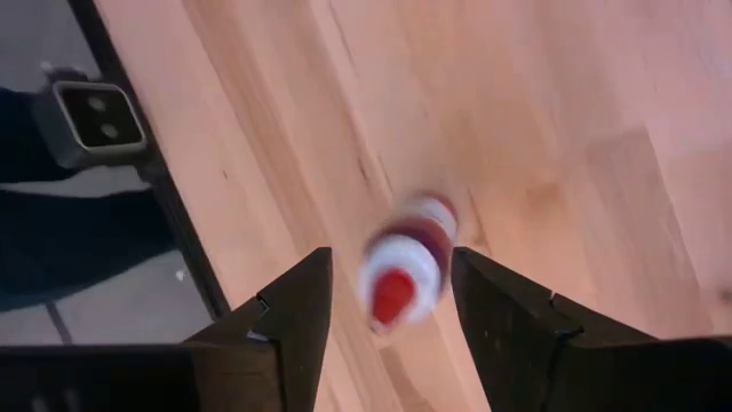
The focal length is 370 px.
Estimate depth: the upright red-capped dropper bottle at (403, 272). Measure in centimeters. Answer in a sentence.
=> The camera is separated from the upright red-capped dropper bottle at (403, 272) by 12.4 cm.
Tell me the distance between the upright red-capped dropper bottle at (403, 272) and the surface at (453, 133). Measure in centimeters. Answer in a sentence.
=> Measured point to point, the upright red-capped dropper bottle at (403, 272) and the surface at (453, 133) are 10.7 cm apart.
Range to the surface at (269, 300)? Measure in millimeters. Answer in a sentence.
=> Measured from the camera, the surface at (269, 300) is 72 mm away.
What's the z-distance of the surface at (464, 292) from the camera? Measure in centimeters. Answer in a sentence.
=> The surface at (464, 292) has a depth from the camera of 10.2 cm.
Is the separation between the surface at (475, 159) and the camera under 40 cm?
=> Yes
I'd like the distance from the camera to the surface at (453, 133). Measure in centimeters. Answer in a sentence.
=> In camera coordinates, the surface at (453, 133) has a depth of 20.4 cm.
